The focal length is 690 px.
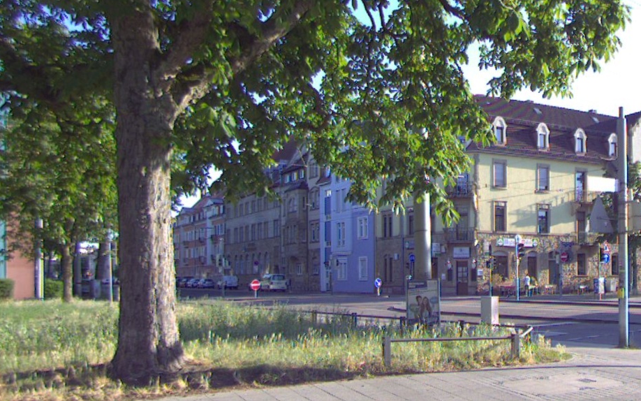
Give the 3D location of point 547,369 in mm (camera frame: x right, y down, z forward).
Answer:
(2890, 2072, 8358)

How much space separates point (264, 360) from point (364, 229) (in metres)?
59.5

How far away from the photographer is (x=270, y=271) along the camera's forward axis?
79.1m

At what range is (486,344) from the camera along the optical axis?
9540 millimetres

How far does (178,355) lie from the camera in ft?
27.6

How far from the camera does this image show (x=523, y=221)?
184 ft

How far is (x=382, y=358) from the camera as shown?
29.1 feet

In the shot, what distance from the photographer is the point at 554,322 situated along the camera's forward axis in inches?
733

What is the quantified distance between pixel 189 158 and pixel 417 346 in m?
5.15

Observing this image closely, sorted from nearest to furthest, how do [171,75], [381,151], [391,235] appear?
[171,75] → [381,151] → [391,235]

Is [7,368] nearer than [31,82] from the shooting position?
Yes

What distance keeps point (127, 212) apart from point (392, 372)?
3.52m

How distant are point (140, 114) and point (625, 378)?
634 centimetres

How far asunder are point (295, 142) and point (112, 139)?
17.5ft

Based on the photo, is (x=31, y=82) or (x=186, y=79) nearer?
(x=186, y=79)

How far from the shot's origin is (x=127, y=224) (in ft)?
26.9

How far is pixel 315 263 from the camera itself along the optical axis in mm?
79045

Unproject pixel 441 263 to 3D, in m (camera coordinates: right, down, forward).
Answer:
(9.87, 4.81, 55.23)

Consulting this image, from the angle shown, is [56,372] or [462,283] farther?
[462,283]

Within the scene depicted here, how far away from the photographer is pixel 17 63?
11.5 m

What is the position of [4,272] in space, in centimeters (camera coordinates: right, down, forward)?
(-1608, 378, 3977)

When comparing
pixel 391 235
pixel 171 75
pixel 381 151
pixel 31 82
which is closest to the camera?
pixel 171 75

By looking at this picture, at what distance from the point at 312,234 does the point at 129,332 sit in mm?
72130
